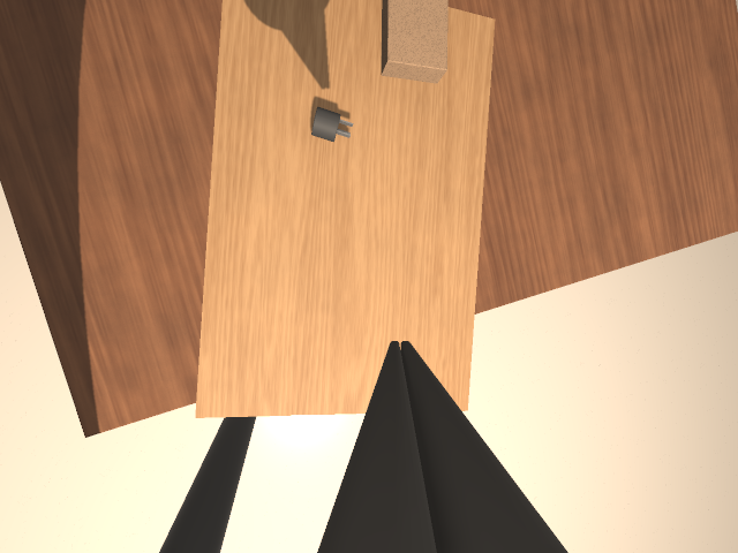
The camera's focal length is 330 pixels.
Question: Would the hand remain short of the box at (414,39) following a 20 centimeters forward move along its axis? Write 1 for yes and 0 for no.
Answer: 1

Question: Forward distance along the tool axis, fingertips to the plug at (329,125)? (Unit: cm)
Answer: 25.7 centimeters

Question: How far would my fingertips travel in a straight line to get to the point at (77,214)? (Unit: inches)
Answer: 14.5 inches

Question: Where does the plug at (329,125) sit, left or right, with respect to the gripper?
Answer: left

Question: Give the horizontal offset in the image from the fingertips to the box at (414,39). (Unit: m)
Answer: 0.035 meters right

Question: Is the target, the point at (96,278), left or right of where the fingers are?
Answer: left

